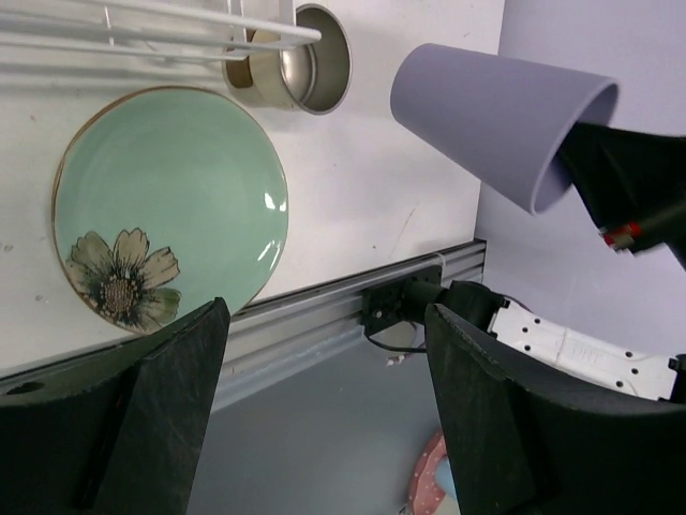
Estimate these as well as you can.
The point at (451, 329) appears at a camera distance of 117 mm.
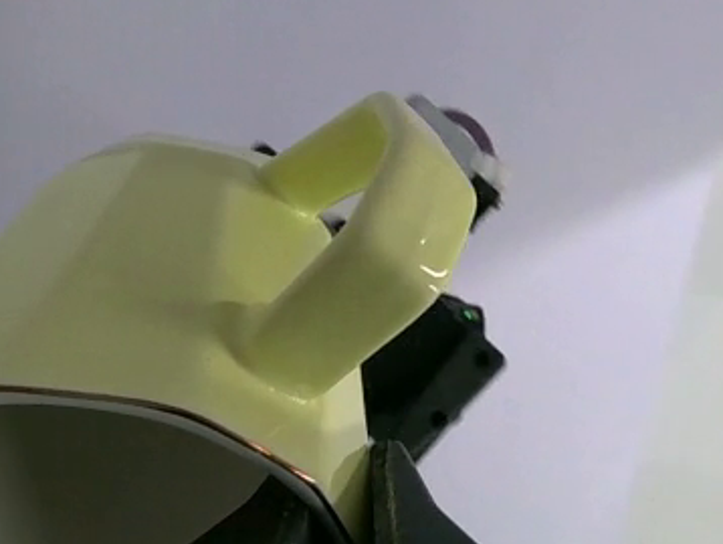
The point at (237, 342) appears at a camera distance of 108 mm.
